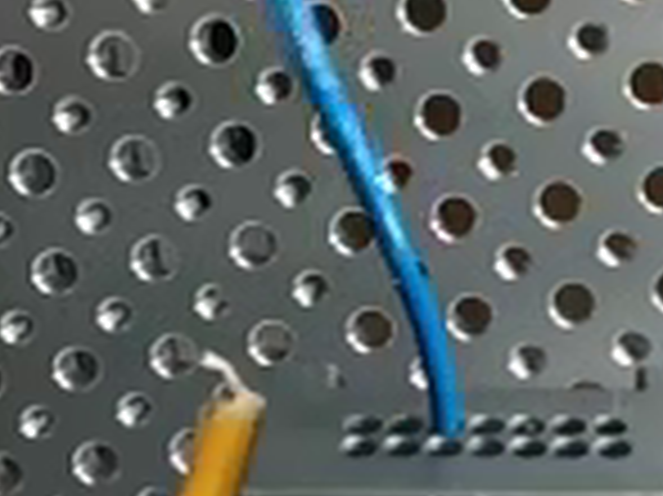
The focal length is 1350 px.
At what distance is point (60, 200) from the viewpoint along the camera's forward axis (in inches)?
10.60

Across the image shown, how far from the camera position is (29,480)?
0.28 metres

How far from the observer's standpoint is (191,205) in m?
0.27

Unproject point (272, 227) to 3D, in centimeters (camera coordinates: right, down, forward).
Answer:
(-1.1, -0.4, 26.2)

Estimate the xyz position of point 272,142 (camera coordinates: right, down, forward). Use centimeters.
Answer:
(-1.1, -2.0, 25.9)

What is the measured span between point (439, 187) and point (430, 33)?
0.03 metres

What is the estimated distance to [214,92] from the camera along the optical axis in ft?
0.85

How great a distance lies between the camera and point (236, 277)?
0.27 meters

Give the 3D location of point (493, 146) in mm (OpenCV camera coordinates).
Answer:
(31, -19, 254)

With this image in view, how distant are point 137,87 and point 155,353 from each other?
5.2 centimetres

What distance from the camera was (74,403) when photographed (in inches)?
10.90

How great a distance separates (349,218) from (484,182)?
0.092ft

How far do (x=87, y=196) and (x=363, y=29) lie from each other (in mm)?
63

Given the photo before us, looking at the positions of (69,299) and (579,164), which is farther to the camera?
(69,299)

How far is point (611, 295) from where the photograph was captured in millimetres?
251

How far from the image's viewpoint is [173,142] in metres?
0.26

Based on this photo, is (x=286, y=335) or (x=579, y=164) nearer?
(x=579, y=164)

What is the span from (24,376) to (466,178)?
0.319 feet

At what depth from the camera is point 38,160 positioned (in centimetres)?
27.2
